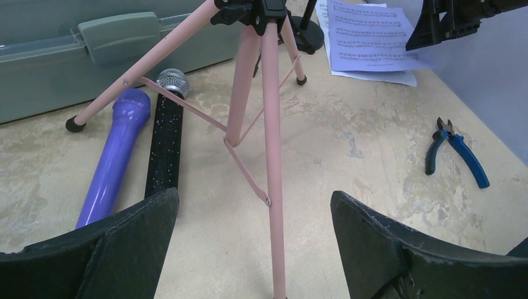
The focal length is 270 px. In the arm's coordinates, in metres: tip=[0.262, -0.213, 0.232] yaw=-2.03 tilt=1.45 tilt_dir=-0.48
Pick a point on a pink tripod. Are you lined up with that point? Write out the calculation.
Pink tripod: pixel (261, 14)
Going straight down, the gripper lands at: (224, 272)
Error right in the image ≈ -0.005 m (measured parallel to the ground, though from here the point appears right of the landing spot)
Error up in the image ≈ 0.126 m
Image right, in the arm's axes = (cos(yaw), sin(yaw)) = (cos(-2.03), sin(-2.03)) = (-0.443, -0.896)
Image up, in the arm's axes = (-sin(yaw), cos(yaw)) = (0.896, -0.443)
Move = error right × image right + error up × image up = -0.005 × (-0.443, -0.896) + 0.126 × (0.896, -0.443) = (0.115, -0.051) m
Goal = tip + move = (0.262, -0.213) + (0.115, -0.051) = (0.377, -0.264) m
Length of the move = √(0.115² + (-0.051)²) = 0.126 m
Lined up (within 0.02 m)? 0.126 ≥ 0.02, so no
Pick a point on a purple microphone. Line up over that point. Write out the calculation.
Purple microphone: pixel (131, 115)
Going straight down, the gripper lands at: (224, 272)
Error right in the image ≈ -0.149 m
Error up in the image ≈ 0.183 m
Image right, in the arm's axes = (cos(yaw), sin(yaw)) = (cos(-2.03), sin(-2.03)) = (-0.443, -0.896)
Image up, in the arm's axes = (-sin(yaw), cos(yaw)) = (0.896, -0.443)
Move = error right × image right + error up × image up = -0.149 × (-0.443, -0.896) + 0.183 × (0.896, -0.443) = (0.230, 0.052) m
Goal = tip + move = (0.262, -0.213) + (0.230, 0.052) = (0.492, -0.161) m
Length of the move = √(0.230² + 0.052²) = 0.236 m
Lined up before the move (within 0.02 m)? 0.236 ≥ 0.02, so no
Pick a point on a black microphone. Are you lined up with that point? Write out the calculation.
Black microphone: pixel (165, 146)
Going straight down, the gripper lands at: (224, 272)
Error right in the image ≈ -0.095 m
Error up in the image ≈ 0.145 m
Image right, in the arm's axes = (cos(yaw), sin(yaw)) = (cos(-2.03), sin(-2.03)) = (-0.443, -0.896)
Image up, in the arm's axes = (-sin(yaw), cos(yaw)) = (0.896, -0.443)
Move = error right × image right + error up × image up = -0.095 × (-0.443, -0.896) + 0.145 × (0.896, -0.443) = (0.172, 0.021) m
Goal = tip + move = (0.262, -0.213) + (0.172, 0.021) = (0.434, -0.192) m
Length of the move = √(0.172² + 0.021²) = 0.173 m
Lined up (within 0.02 m)? 0.173 ≥ 0.02, so no
